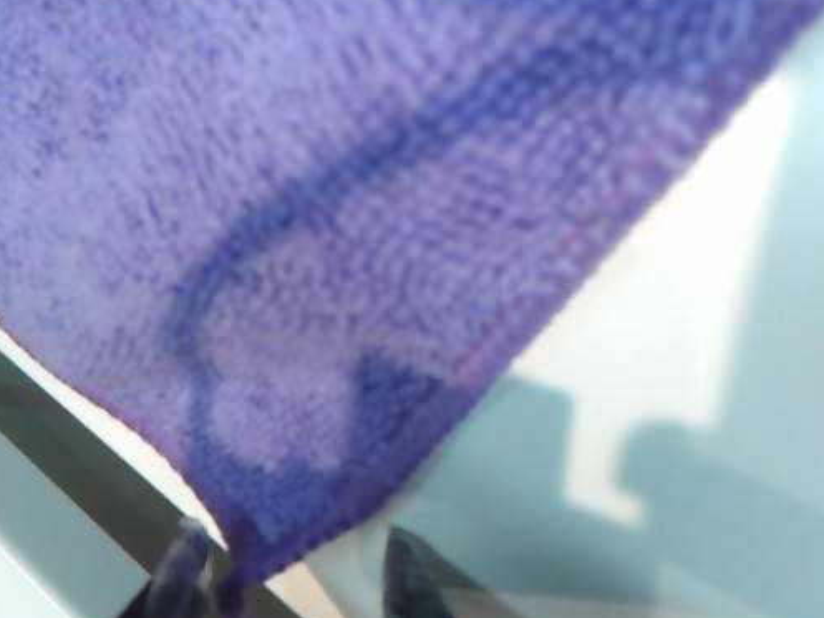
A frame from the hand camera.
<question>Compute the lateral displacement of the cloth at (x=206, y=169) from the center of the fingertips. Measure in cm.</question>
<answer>Lining my fingers up with the cloth takes a sideways move of 1.1 cm to the left.</answer>
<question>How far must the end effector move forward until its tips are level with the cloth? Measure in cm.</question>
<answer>The approach depth from the fingertips to the cloth is about 1.7 cm.</answer>
